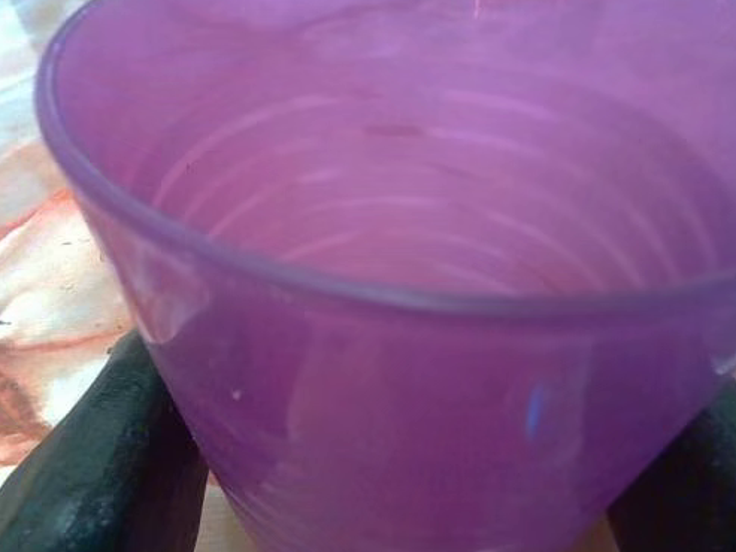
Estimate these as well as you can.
depth of pixel [403, 60]
A rough figure will do. Pixel [403, 60] sits about 0.08 m away.
Can you see the cup? (Y/N) Y
Give me the depth of pixel [542, 72]. A rough figure will do. 0.08 m.
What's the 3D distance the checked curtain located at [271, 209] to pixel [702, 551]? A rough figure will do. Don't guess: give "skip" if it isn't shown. skip
